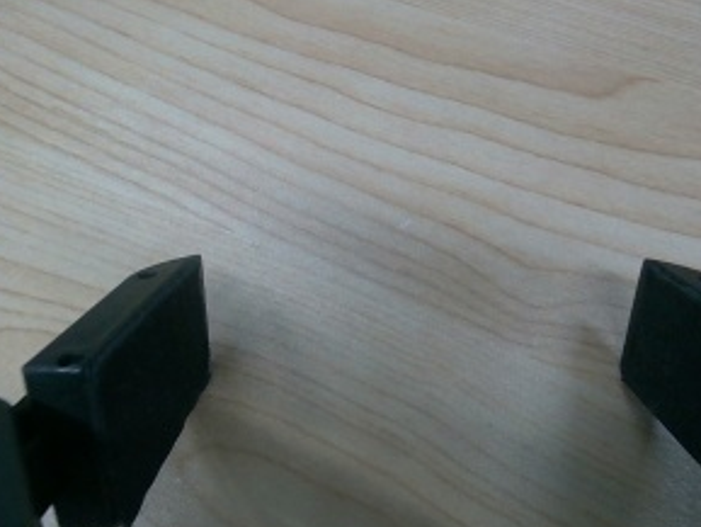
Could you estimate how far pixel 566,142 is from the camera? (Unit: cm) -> 12.6cm.
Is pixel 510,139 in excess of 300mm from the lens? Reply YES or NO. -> NO.
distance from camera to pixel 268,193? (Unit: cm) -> 12.1cm.
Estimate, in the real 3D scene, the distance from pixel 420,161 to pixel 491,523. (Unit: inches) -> 3.0in.
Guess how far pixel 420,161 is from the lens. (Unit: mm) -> 124mm.
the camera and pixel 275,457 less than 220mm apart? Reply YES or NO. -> YES.
